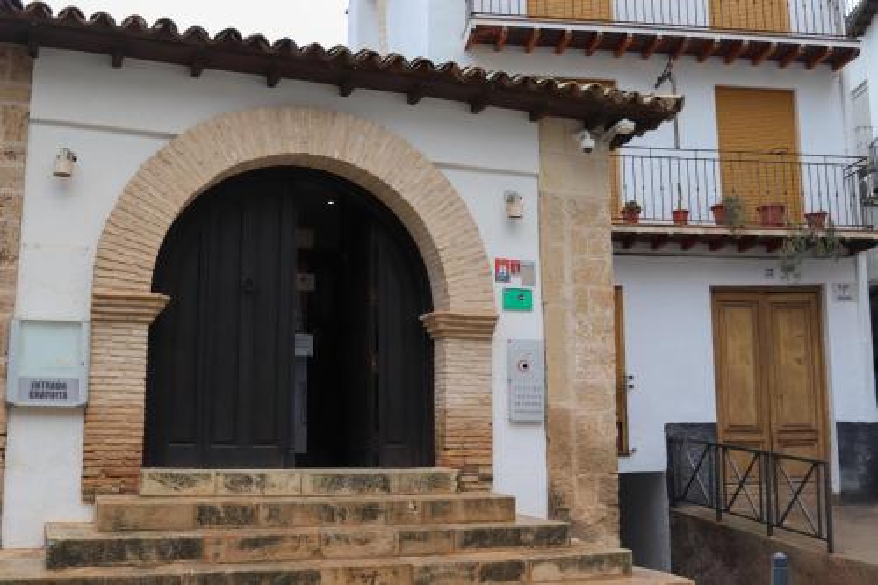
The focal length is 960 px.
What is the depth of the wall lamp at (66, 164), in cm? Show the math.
Edge pixels: (69, 148), (60, 177)
Real size ≈ 21.4 cm
Size in the image = √((69 − 60)² + (177 − 148)²) = 30 px
Distance from the camera = focal length × real size / size in the image = 960 × 21.4 / 30 = 684.8 cm
